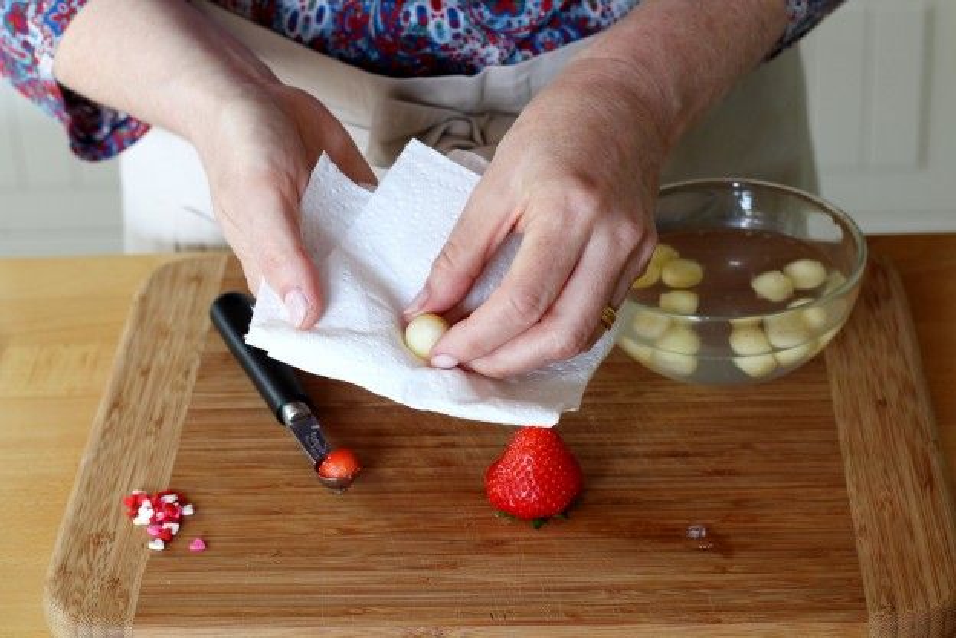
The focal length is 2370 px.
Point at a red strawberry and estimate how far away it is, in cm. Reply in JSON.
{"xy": [533, 476], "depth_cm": 99.1}
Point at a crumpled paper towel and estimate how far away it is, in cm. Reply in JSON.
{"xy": [388, 282], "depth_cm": 101.2}
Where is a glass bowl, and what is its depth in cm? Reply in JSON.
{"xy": [740, 281], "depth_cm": 111.4}
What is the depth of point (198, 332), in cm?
113.4
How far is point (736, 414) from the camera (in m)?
1.063
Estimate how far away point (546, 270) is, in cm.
95.7
